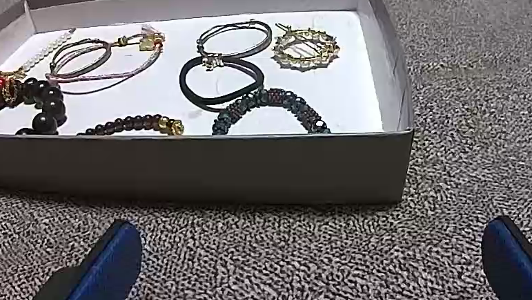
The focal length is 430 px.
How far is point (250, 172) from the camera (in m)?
0.156
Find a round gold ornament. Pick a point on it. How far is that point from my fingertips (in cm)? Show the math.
Where the fingertips would meet: pixel (311, 224), depth ≈ 12.9 cm
Round gold ornament: pixel (305, 49), depth ≈ 26.8 cm
Forward = object depth - fingertip depth = 26.8 - 12.9 = 13.9 cm
Right of the fingertips ≈ -0.3 cm
Down from the fingertips ≈ -7.3 cm
Total distance = √(forward² + right² + down²) = √(13.9² + (-0.3)² + (-7.3)²) = 15.7 cm
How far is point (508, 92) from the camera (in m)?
0.223
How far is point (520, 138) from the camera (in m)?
0.192
